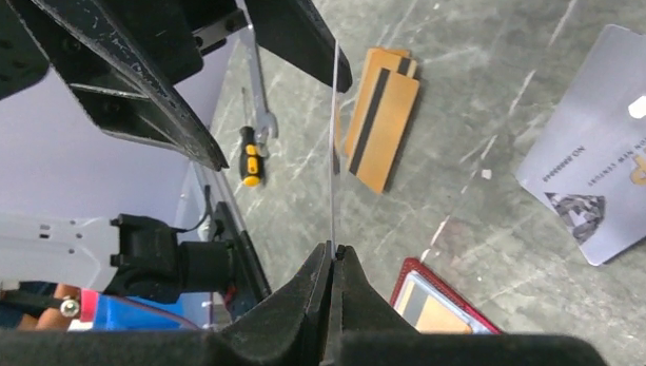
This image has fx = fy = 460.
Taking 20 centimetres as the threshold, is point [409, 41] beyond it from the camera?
Yes.
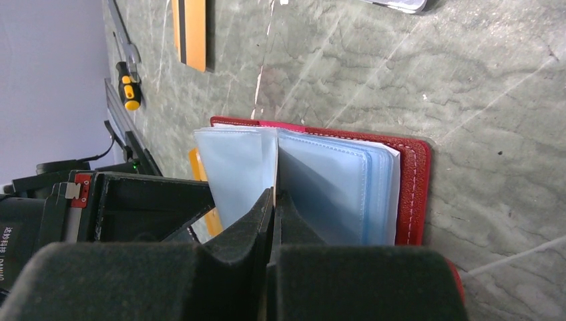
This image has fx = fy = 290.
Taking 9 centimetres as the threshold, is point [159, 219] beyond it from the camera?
Yes.
